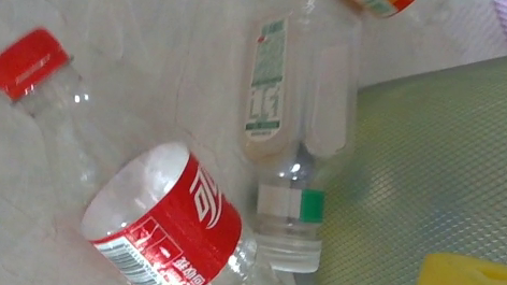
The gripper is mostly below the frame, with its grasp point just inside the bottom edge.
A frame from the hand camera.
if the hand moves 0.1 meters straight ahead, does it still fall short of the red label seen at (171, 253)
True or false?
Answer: false
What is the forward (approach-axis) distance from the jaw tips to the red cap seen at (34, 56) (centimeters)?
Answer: 8.8 centimeters
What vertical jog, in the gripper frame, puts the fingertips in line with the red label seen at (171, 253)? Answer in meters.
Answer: down by 0.057 meters
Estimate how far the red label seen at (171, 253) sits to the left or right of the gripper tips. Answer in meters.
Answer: left by 0.014 meters
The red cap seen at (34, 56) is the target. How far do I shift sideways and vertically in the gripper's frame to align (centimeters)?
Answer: left by 6.5 centimeters, then up by 2.2 centimeters
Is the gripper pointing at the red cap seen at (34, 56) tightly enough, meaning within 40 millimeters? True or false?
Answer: false
